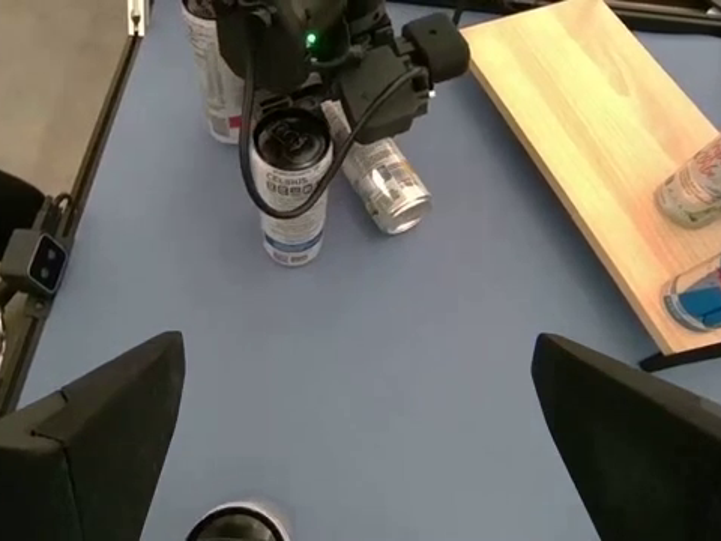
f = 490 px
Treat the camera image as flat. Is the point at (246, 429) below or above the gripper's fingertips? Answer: below
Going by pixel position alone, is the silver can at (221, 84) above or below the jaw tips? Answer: above
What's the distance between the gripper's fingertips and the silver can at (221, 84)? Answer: 388mm
